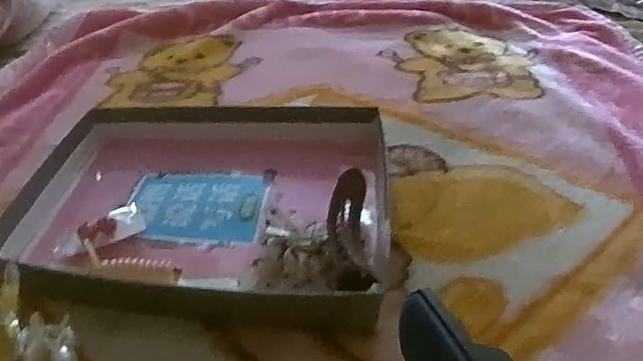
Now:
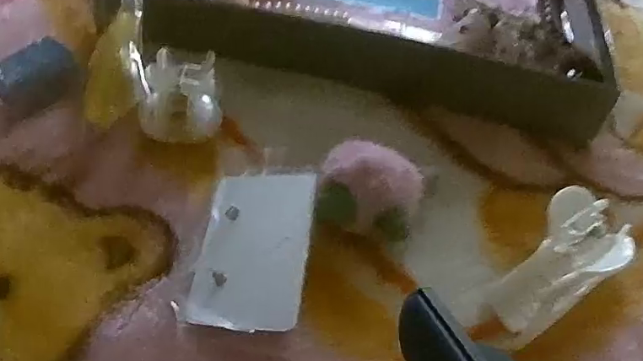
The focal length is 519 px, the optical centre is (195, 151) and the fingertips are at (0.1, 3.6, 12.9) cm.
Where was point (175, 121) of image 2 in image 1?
out of view
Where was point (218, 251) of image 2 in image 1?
out of view
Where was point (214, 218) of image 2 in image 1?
out of view
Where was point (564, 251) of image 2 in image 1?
out of view
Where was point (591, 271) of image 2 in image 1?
out of view
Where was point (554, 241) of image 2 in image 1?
out of view
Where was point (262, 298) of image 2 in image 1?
out of view
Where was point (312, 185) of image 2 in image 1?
out of view
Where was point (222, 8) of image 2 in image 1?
[72, 277]
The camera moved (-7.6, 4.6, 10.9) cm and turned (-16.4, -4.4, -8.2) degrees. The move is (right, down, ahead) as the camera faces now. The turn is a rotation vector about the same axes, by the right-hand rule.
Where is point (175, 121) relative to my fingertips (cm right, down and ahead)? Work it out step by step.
Same point in image 1: out of view, so can't triangulate
Depth by eye ~ 22.7 cm
Right of the camera = (x - centre x) * depth / focal length = (175 - 195) * 22.7 / 519 = -0.9 cm
Down from the camera = (y - centre y) * depth / focal length = (121 - 151) * 22.7 / 519 = -1.3 cm
From the fingertips = (right, down, depth) - fingertips = (-0.9, -1.3, 22.7) - (0.1, 3.6, 12.9) = (-1.0, -4.9, 9.8) cm
Is that point where the fingertips would close? no
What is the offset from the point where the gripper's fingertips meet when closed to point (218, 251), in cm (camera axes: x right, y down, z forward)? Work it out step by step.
Same point in image 1: out of view, so can't triangulate
Depth by eye ~ 18.4 cm
Right of the camera = (x - centre x) * depth / focal length = (218 - 195) * 18.4 / 519 = 0.8 cm
Down from the camera = (y - centre y) * depth / focal length = (251 - 151) * 18.4 / 519 = 3.5 cm
From the fingertips = (right, down, depth) - fingertips = (0.8, 3.5, 18.4) - (0.1, 3.6, 12.9) = (0.7, -0.1, 5.5) cm
Is that point where the fingertips would close? no
